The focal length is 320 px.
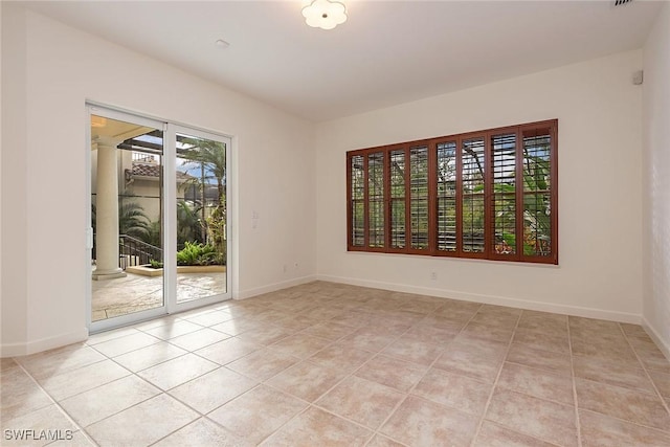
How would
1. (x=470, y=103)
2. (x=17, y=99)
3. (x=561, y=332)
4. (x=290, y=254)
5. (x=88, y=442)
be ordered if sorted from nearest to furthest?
1. (x=88, y=442)
2. (x=17, y=99)
3. (x=561, y=332)
4. (x=470, y=103)
5. (x=290, y=254)

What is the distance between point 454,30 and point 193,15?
240 cm

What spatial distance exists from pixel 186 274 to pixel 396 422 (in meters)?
3.27

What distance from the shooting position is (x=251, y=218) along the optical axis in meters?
4.74

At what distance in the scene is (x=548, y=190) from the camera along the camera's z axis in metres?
3.87

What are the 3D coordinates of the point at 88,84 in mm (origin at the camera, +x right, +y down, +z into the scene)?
(-2379, -1344, 3078)

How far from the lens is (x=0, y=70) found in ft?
8.60

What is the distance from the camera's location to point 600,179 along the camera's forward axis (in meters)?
3.57

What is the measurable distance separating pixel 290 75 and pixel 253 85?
0.60 meters

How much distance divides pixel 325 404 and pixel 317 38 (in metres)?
3.19

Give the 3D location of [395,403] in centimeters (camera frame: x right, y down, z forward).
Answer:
(38, 112, 199)

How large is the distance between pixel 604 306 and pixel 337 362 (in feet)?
10.4

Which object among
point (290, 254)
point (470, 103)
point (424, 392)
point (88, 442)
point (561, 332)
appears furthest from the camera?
point (290, 254)

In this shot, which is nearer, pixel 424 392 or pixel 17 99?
pixel 424 392

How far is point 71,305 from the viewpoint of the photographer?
298 centimetres

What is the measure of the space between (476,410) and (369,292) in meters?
3.09

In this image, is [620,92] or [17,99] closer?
[17,99]

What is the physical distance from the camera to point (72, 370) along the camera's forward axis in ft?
7.98

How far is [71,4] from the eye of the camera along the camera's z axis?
266 cm

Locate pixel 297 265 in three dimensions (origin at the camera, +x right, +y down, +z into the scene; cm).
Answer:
(-65, 73, 558)

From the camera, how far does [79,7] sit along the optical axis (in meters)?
2.70

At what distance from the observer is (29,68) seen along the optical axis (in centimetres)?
273

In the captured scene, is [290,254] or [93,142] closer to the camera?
[93,142]
